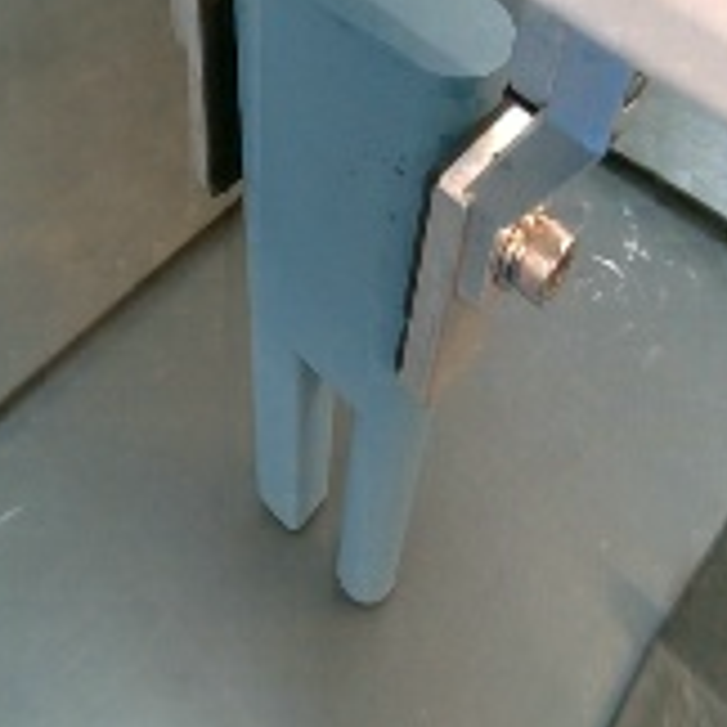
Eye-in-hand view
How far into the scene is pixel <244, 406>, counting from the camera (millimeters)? 266 millimeters
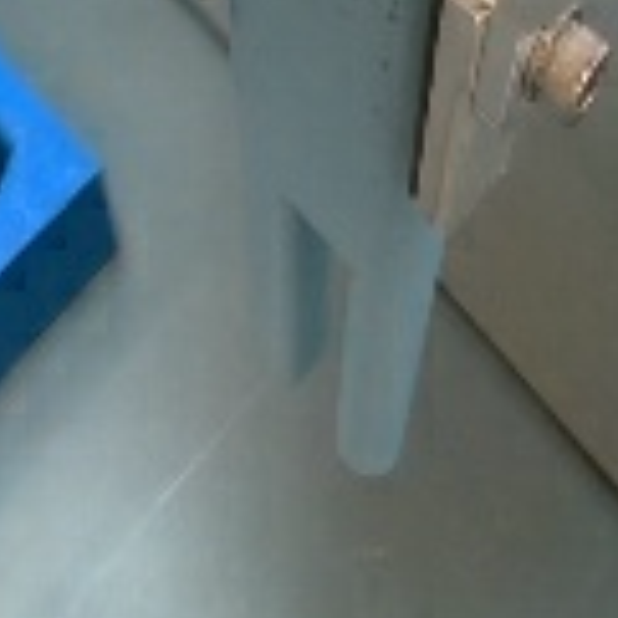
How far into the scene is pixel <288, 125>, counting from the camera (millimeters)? 158 millimeters
